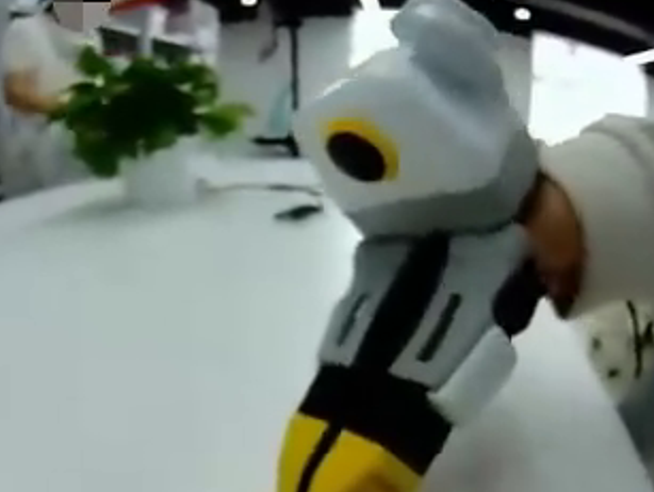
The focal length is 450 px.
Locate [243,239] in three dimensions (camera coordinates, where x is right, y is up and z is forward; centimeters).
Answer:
(-10.1, 0.9, 55.4)

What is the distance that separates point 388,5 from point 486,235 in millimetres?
5605

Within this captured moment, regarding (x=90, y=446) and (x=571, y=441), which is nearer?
(x=90, y=446)

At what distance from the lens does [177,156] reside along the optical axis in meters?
0.775

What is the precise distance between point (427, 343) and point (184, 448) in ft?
0.388

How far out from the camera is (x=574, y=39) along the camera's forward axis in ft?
14.749

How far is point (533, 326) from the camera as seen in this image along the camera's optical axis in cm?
36.0

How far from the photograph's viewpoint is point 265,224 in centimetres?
63.8

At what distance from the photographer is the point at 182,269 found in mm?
431

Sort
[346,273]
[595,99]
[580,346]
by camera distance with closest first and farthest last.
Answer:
[580,346] → [346,273] → [595,99]

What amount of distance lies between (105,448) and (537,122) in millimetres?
5566

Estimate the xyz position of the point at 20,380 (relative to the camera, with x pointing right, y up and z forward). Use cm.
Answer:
(-18.2, -7.2, 21.7)

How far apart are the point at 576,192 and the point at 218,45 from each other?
18.296 feet

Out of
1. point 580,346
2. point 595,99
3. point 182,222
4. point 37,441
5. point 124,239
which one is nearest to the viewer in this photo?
point 37,441

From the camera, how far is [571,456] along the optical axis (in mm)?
196

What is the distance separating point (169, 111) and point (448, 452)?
0.686 m

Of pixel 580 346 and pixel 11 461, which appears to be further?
pixel 580 346

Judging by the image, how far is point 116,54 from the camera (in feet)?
10.584

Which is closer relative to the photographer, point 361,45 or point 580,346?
point 580,346

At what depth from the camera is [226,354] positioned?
0.269 metres

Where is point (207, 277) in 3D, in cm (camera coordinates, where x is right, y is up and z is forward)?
(-10.9, -2.8, 40.9)

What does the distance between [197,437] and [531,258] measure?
0.536ft

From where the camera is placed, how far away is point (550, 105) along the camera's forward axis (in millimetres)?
4743
